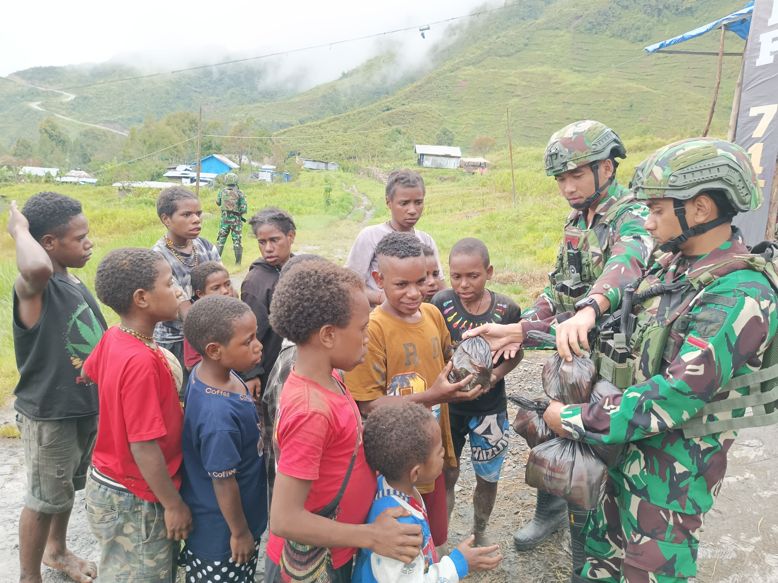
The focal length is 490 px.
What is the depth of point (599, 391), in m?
2.119
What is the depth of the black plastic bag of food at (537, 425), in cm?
235.2
